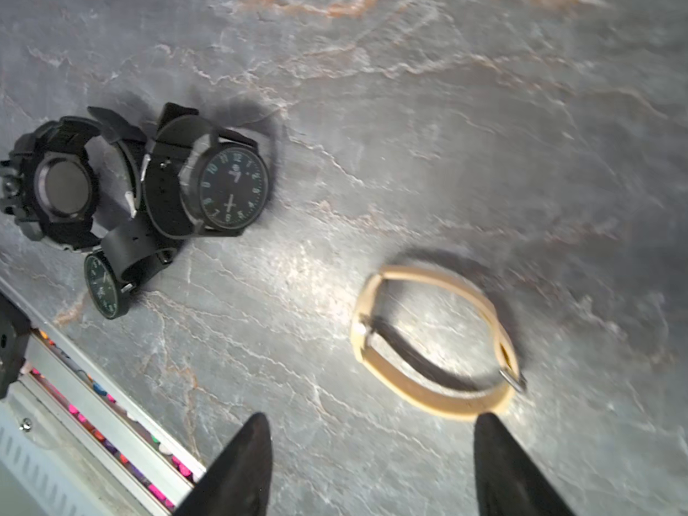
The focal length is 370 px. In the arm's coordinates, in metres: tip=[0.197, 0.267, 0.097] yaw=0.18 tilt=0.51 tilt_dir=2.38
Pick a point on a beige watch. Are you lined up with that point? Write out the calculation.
Beige watch: pixel (446, 406)
Where the gripper would land: (428, 330)
Gap right in the picture ~ 0.010 m
Gap up in the picture ~ -0.030 m
Picture right, in the arm's axes = (cos(yaw), sin(yaw)) = (cos(0.18), sin(0.18)) = (0.984, 0.179)
Picture up, in the arm's axes = (-sin(yaw), cos(yaw)) = (-0.179, 0.984)
Move = gap right * picture right + gap up * picture up = 0.010 * (0.984, 0.179) + (-0.030) * (-0.179, 0.984) = (0.015, -0.028) m
New position = tip + move = (0.197, 0.267) + (0.015, -0.028) = (0.212, 0.239) m
Length of the move = sqrt(0.015**2 + (-0.028)**2) = 0.032 m
Lined up (within 0.02 m)? 0.032 >= 0.02, so no
